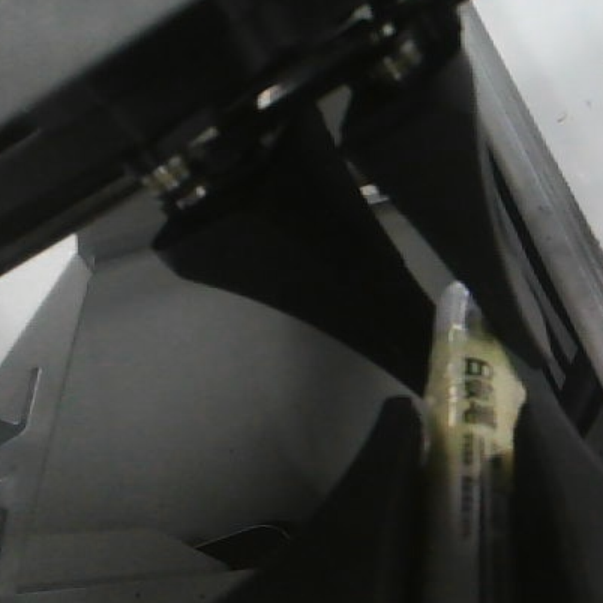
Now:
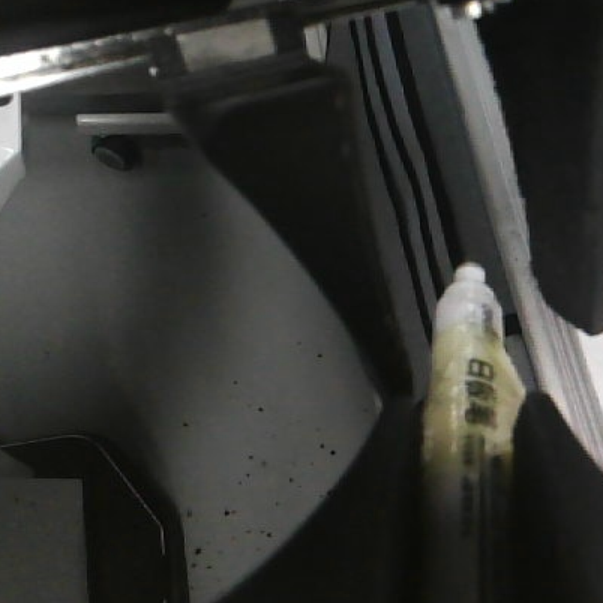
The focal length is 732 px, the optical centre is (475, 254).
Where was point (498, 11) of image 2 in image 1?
moved
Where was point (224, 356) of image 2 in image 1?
hidden
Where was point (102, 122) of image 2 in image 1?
hidden
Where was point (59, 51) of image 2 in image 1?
moved
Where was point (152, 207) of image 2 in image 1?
hidden
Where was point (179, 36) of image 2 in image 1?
moved
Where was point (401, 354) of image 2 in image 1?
moved
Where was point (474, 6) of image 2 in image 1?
moved
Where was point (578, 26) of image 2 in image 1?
moved
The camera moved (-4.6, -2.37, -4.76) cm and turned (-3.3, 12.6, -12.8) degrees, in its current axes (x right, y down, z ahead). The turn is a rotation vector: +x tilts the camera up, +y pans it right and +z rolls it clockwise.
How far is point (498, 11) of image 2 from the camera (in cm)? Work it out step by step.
Match in image 1: it moved, so can't triangulate
Estimated depth ≈ 16.8 cm
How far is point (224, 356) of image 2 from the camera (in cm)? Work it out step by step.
Match in image 1: hidden, so can't triangulate
Estimated depth ≈ 119.1 cm
